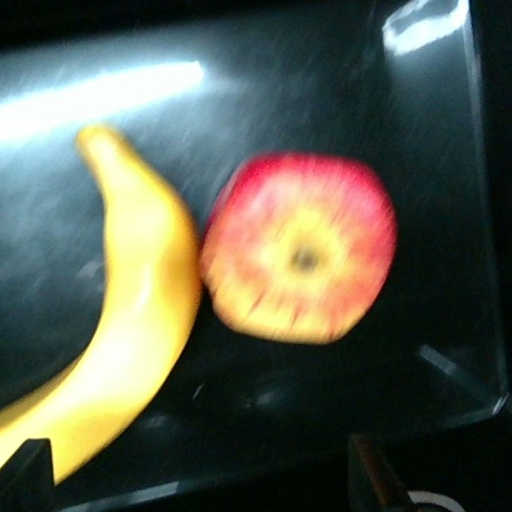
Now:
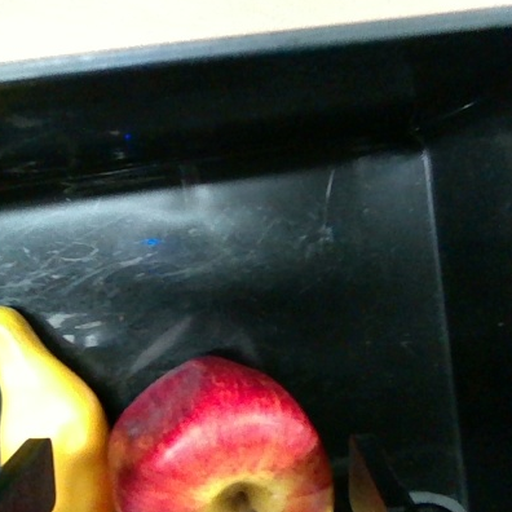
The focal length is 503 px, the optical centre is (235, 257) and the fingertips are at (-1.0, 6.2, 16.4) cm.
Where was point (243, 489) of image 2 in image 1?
[311, 256]
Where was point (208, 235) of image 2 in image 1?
[262, 58]
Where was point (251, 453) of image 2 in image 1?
[325, 207]
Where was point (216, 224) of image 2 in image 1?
[268, 47]
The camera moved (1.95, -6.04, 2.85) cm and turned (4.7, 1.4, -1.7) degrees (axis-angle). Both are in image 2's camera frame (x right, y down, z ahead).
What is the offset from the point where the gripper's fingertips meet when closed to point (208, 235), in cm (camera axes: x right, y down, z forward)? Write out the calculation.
Match in image 1: (262, 58)
Lens distortion: small
Corrected for the turn = (262, 58) rotated by (-4.7, -1.4, 1.7) degrees = (254, 105)
Disparity in y = 105 - 235 = -130 px
Pixels from centre = 105 - 257 = -152 px
Depth = (focal length * move down - pixels from centre * move ahead) / disparity = (503 * (-6.04) - (-152) * 2.85) / (-130) = (-3038.12 - (-433.2)) / (-130) = -2604.92 / (-130) = 20.0 cm
Right of the camera = (x - centre x) * depth / focal length = (208 - 235) * 20.0 / 503 = -1.1 cm
Down from the camera = (y - centre y) * depth / focal length = (235 - 257) * 20.0 / 503 = -0.9 cm
From the fingertips = (right, down, depth) - fingertips = (-1.1, -0.9, 20.0) - (-1.0, 6.2, 16.4) = (-0.1, -7.1, 3.6) cm
Would the fingertips close on that exact spot? no
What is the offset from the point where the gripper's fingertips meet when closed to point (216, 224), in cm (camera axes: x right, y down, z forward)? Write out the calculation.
Match in image 1: (268, 47)
Lens distortion: small
Corrected for the turn = (268, 47) rotated by (-4.7, -1.4, 1.7) degrees = (260, 95)
Disparity in y = 95 - 224 = -129 px
Pixels from centre = 95 - 257 = -162 px
Depth = (focal length * move down - pixels from centre * move ahead) / disparity = (503 * (-6.04) - (-162) * 2.85) / (-129) = (-3038.12 - (-461.7)) / (-129) = -2576.42 / (-129) = 20.0 cm
Right of the camera = (x - centre x) * depth / focal length = (216 - 235) * 20.0 / 503 = -0.8 cm
Down from the camera = (y - centre y) * depth / focal length = (224 - 257) * 20.0 / 503 = -1.3 cm
From the fingertips = (right, down, depth) - fingertips = (-0.8, -1.3, 20.0) - (-1.0, 6.2, 16.4) = (0.2, -7.5, 3.6) cm
Would the fingertips close on that exact spot? no
